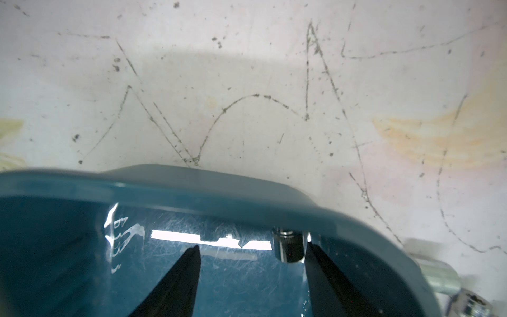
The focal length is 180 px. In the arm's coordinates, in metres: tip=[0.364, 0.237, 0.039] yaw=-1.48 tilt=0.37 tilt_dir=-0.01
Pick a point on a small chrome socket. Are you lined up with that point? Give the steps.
Small chrome socket: pixel (289, 245)
Where the gripper would land: (250, 237)
Error right in the picture ≈ 0.021 m
Error up in the picture ≈ 0.004 m
Picture right, in the arm's axes = (cos(yaw), sin(yaw)) = (cos(-1.48), sin(-1.48)) = (0.091, -0.996)
Picture up, in the arm's axes = (-sin(yaw), cos(yaw)) = (0.996, 0.091)
Move = error right * picture right + error up * picture up = 0.021 * (0.091, -0.996) + 0.004 * (0.996, 0.091) = (0.006, -0.021) m
Goal = tip + move = (0.364, 0.237) + (0.006, -0.021) = (0.370, 0.216) m
Length of the move = sqrt(0.006^2 + (-0.021)^2) = 0.022 m
Lined up (within 0.02 m)? 0.022 >= 0.02, so no
